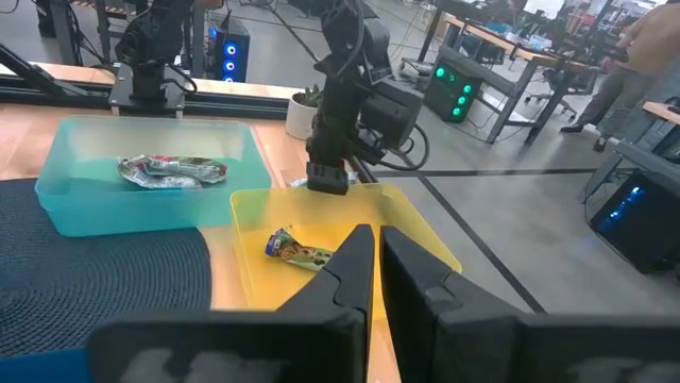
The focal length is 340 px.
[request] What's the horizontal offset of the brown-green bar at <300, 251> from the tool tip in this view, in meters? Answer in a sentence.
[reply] The side offset from the fingertips to the brown-green bar at <300, 251> works out to 0.062 m to the left.
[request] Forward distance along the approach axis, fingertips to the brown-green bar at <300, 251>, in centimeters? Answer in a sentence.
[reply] The fingertips would come level with the brown-green bar at <300, 251> after a forward move of 28.6 cm.
